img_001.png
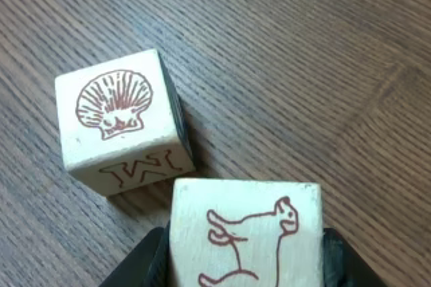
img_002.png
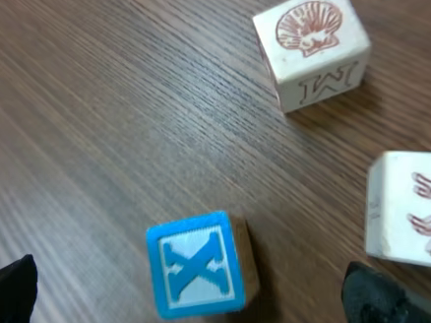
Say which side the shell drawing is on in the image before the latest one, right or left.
left
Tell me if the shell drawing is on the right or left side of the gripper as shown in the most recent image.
right
